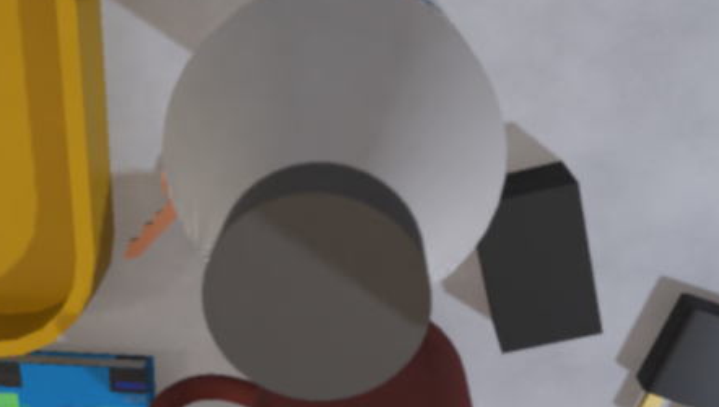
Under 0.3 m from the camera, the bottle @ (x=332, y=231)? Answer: yes
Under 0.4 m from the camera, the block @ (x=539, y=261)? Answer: yes
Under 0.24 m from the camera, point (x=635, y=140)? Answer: no
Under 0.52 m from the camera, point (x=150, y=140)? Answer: yes
